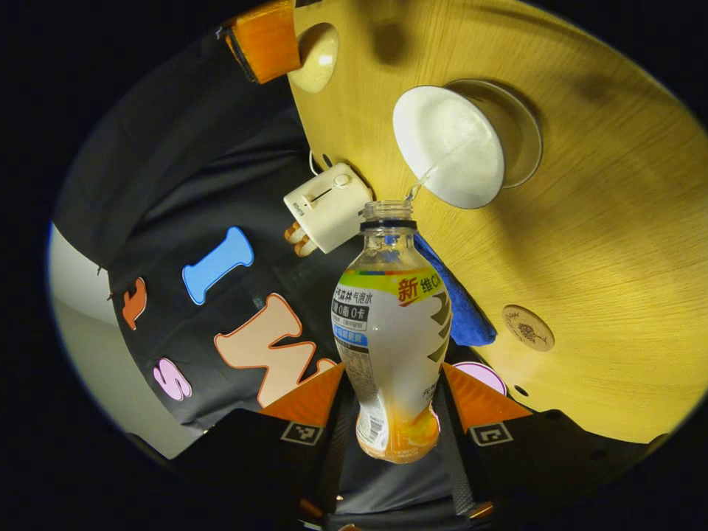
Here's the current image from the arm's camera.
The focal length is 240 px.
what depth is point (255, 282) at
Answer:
61.3 cm
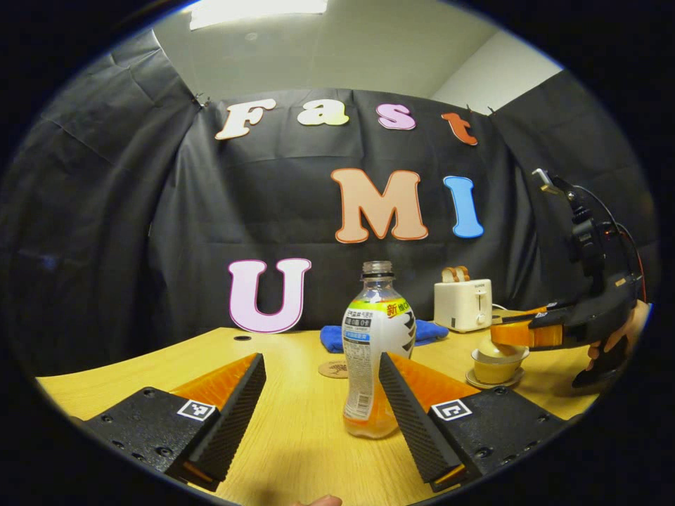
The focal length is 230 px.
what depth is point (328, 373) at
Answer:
32.7 cm
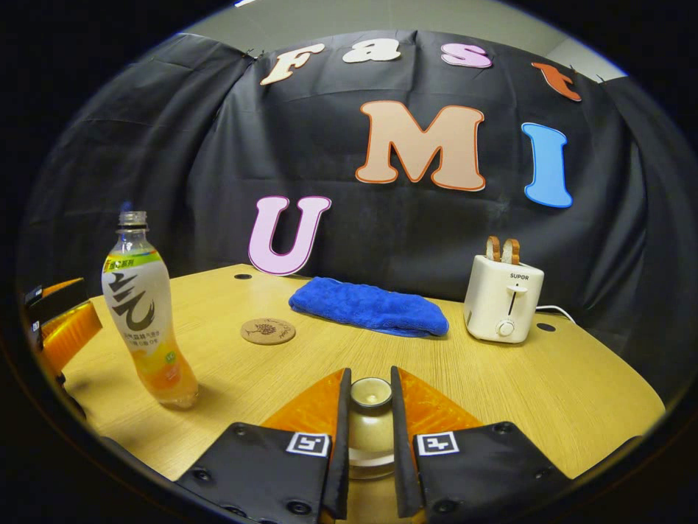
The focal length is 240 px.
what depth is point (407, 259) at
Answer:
69.8 cm
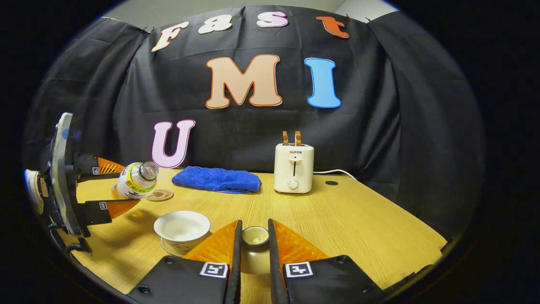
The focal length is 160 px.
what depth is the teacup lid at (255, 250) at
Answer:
10.2 cm
